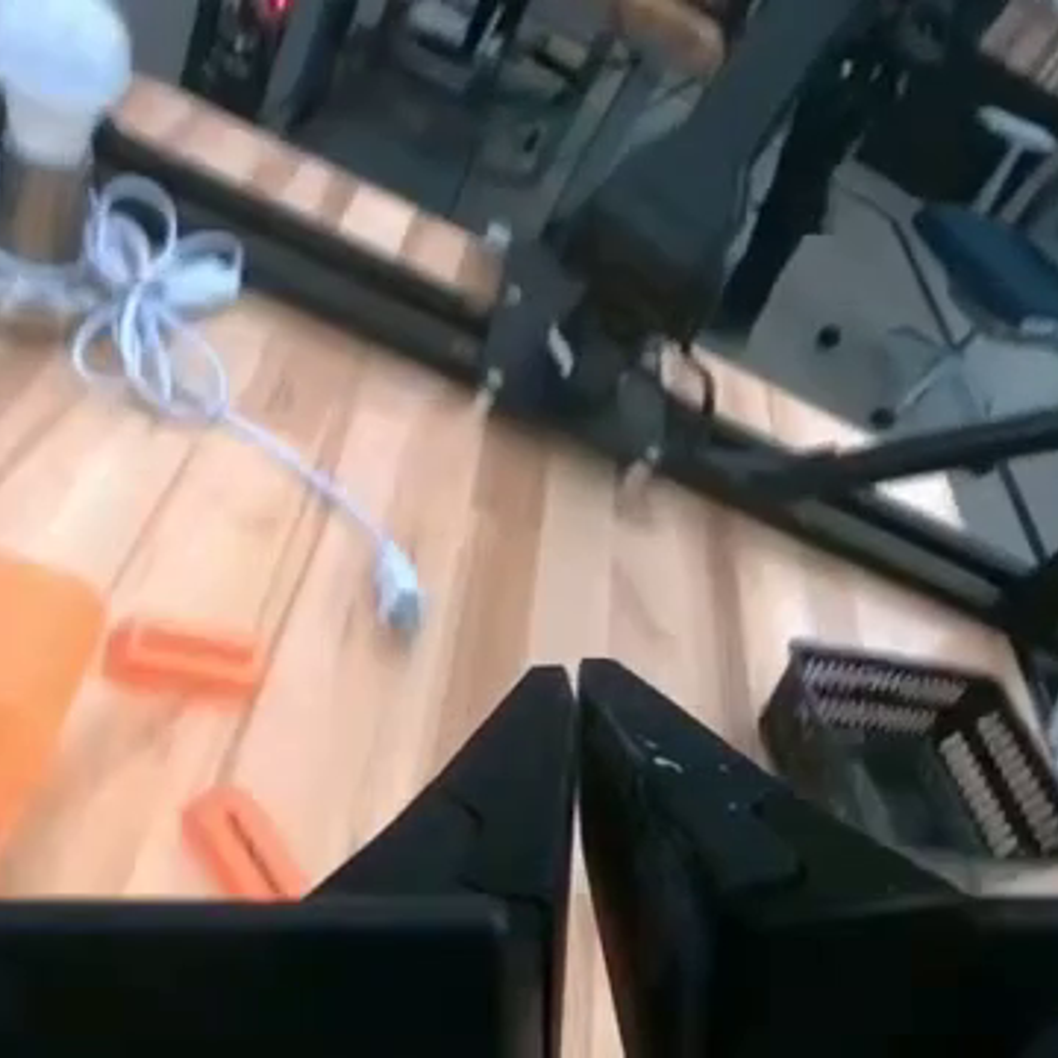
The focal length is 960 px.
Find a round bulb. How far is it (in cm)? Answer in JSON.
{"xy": [72, 83], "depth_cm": 40.1}
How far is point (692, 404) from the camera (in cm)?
63.7
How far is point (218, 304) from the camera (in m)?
0.534
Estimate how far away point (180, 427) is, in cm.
46.5
